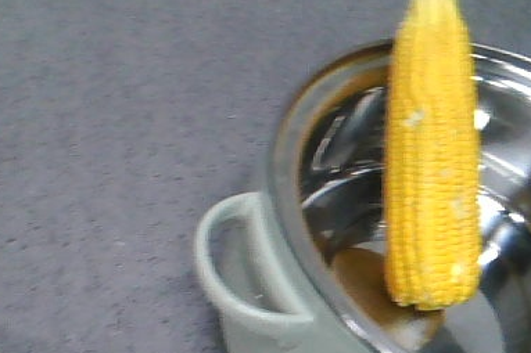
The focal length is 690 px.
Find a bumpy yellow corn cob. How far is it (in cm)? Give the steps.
Pixel: (431, 177)
Edges: (386, 138), (478, 137)
Span in pixels = √((478 - 386)² + (138 - 137)²) = 92 px
True span ≈ 4.7 cm
Distance from the camera = focal length × true span / span in pixels = 690 × 4.7 / 92 = 35.2 cm
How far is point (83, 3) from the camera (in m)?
0.563
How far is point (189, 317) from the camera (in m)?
0.409
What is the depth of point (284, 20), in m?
0.604
